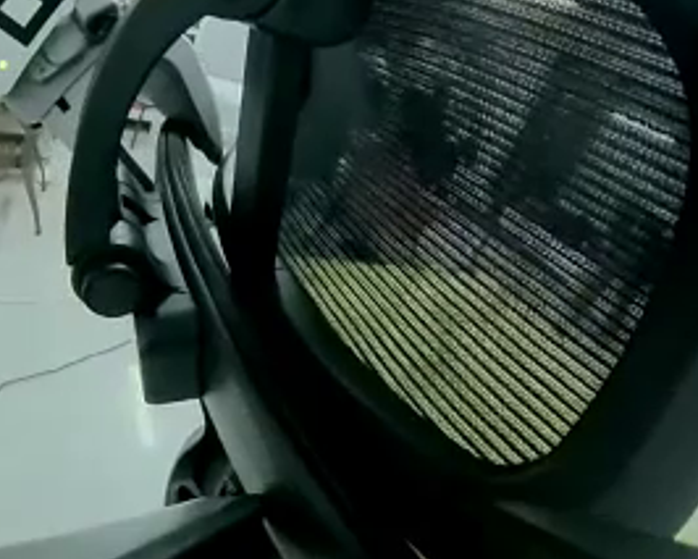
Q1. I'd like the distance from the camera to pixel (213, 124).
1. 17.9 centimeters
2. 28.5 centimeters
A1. 2

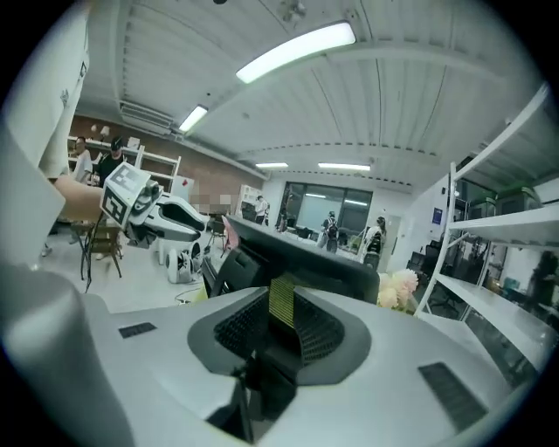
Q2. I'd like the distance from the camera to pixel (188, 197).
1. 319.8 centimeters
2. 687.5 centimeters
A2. 1

